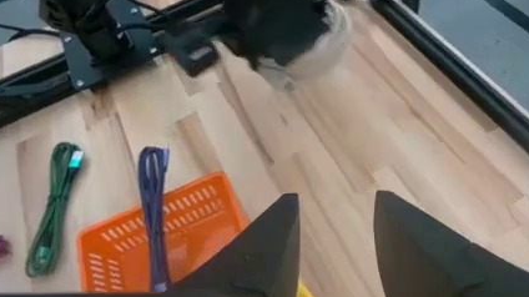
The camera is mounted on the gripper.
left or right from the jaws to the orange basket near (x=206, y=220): left
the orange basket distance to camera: 17 in
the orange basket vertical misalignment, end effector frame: 7 in down
